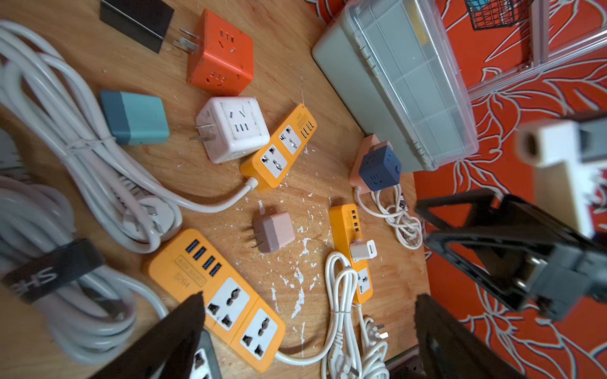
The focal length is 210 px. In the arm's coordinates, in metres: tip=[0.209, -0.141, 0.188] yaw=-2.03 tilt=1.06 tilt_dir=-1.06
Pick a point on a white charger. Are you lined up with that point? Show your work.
White charger: at (363, 249)
Going straight down, the gripper lands at: (193, 283)
Error right in the picture: about 0.246 m
Error up in the picture: about 0.035 m
Picture right, in the arm's axes = (cos(yaw), sin(yaw)) = (cos(-2.03), sin(-2.03)) = (-0.443, -0.896)
Picture up, in the arm's axes = (-sin(yaw), cos(yaw)) = (0.896, -0.443)
Move = error right * picture right + error up * picture up = 0.246 * (-0.443, -0.896) + 0.035 * (0.896, -0.443) = (-0.078, -0.236) m
New position = tip + move = (0.209, -0.141) + (-0.078, -0.236) = (0.131, -0.377) m
Length of the move = sqrt((-0.078)^2 + (-0.236)^2) = 0.249 m
Lined up (within 0.02 m)? 0.249 >= 0.02, so no
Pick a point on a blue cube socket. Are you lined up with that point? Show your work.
Blue cube socket: at (377, 167)
Going straight down, the gripper lands at: (193, 283)
Error right in the picture: about 0.287 m
Error up in the picture: about 0.178 m
Picture right, in the arm's axes = (cos(yaw), sin(yaw)) = (cos(-2.03), sin(-2.03)) = (-0.443, -0.896)
Picture up, in the arm's axes = (-sin(yaw), cos(yaw)) = (0.896, -0.443)
Move = error right * picture right + error up * picture up = 0.287 * (-0.443, -0.896) + 0.178 * (0.896, -0.443) = (0.032, -0.336) m
New position = tip + move = (0.209, -0.141) + (0.032, -0.336) = (0.241, -0.477) m
Length of the move = sqrt(0.032^2 + (-0.336)^2) = 0.338 m
Lined up (within 0.02 m)? 0.338 >= 0.02, so no
